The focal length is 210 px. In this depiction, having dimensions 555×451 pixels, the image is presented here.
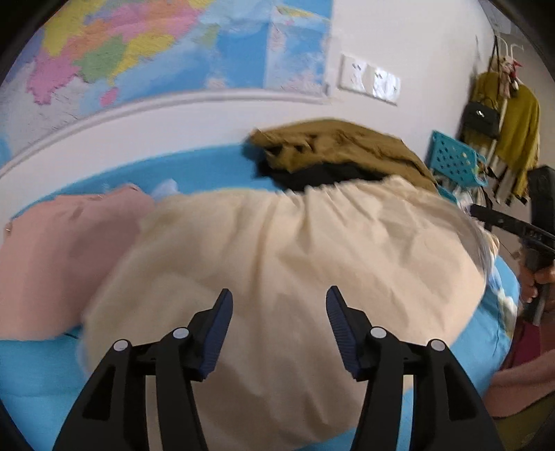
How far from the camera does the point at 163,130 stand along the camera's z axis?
0.282 m

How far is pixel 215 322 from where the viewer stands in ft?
0.287

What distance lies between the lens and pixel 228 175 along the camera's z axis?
0.367 m

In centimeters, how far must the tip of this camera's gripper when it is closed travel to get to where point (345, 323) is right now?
5.4

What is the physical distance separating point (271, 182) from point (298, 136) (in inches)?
3.87

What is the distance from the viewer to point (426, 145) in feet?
2.104

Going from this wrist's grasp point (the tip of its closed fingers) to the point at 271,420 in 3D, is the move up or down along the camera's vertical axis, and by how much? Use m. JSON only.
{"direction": "down", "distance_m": 0.064}

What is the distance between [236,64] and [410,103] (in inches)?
21.22

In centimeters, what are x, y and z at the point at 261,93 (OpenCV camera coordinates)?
(-3.0, -25.7, 31.6)

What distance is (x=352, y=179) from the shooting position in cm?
31.7

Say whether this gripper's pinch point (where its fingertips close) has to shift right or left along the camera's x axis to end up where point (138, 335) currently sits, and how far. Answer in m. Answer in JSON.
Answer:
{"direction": "left", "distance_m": 0.088}

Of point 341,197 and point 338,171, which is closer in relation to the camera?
point 341,197

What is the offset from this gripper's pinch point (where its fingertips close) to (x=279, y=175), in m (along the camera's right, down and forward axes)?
(0.002, -0.138, 0.209)

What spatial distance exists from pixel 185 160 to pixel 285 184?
177 mm

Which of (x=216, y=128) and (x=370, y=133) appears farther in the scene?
(x=370, y=133)

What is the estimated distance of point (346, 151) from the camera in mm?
341

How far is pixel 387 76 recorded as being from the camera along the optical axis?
0.379 meters

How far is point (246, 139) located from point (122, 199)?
0.800 feet

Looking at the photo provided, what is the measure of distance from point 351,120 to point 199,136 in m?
0.344

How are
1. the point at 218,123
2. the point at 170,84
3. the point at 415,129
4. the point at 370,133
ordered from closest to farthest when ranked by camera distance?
the point at 170,84 → the point at 218,123 → the point at 370,133 → the point at 415,129

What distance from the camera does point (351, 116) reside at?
0.424m

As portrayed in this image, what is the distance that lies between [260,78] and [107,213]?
12.60 inches

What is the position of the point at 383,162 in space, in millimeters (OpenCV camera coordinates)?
(199, -143, 350)

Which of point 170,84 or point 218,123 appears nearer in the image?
point 170,84

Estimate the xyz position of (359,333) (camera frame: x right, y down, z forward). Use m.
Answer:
(0.033, 0.039, 0.077)

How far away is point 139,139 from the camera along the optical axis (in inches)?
10.63

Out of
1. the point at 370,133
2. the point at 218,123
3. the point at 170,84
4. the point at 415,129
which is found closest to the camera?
the point at 170,84
